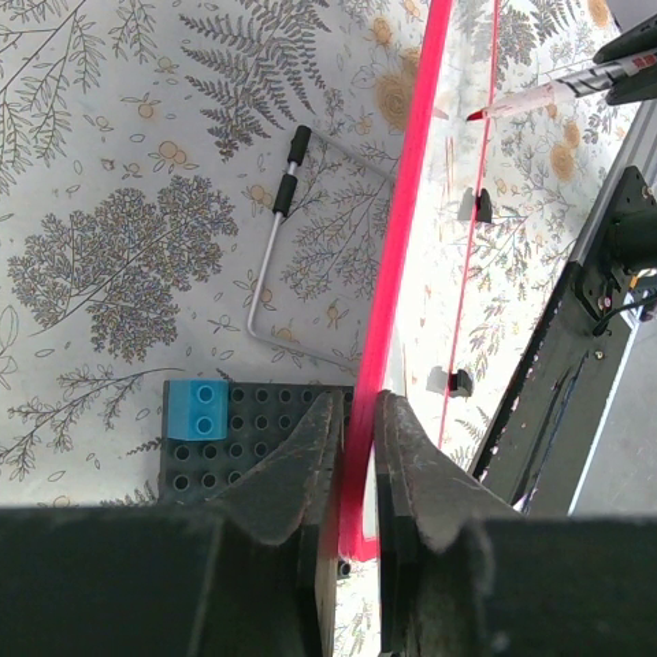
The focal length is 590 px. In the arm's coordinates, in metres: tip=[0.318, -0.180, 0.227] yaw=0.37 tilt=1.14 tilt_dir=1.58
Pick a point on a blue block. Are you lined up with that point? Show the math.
Blue block: pixel (195, 396)
Spot straight below the gripper: (127, 413)
Offset right in the picture ~ 0.027 m
Offset up in the picture ~ 0.010 m
Picture right, in the arm's axes = (cos(yaw), sin(yaw)) = (cos(0.37), sin(0.37)) = (0.932, 0.362)
Picture up, in the arm's axes = (-sin(yaw), cos(yaw)) = (-0.362, 0.932)
Move = offset right * picture right + offset up * picture up = 0.027 * (0.932, 0.362) + 0.010 * (-0.362, 0.932) = (0.022, 0.019) m
Target = tip + move = (0.318, -0.180) + (0.022, 0.019) = (0.340, -0.161) m
Distance to move = sqrt(0.022**2 + 0.019**2) = 0.029 m
Lined up (within 0.02 m)? 0.029 >= 0.02, so no
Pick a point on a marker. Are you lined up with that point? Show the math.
Marker: pixel (590, 81)
Spot straight below the gripper: (127, 413)
Offset right in the picture ~ 0.110 m
Offset up in the picture ~ 0.132 m
Picture right, in the arm's axes = (cos(yaw), sin(yaw)) = (cos(0.37), sin(0.37)) = (0.932, 0.362)
Picture up, in the arm's axes = (-sin(yaw), cos(yaw)) = (-0.362, 0.932)
Move = offset right * picture right + offset up * picture up = 0.110 * (0.932, 0.362) + 0.132 * (-0.362, 0.932) = (0.055, 0.163) m
Target = tip + move = (0.318, -0.180) + (0.055, 0.163) = (0.373, -0.017) m
Distance to move = sqrt(0.055**2 + 0.163**2) = 0.172 m
Lined up (within 0.02 m)? 0.172 >= 0.02, so no
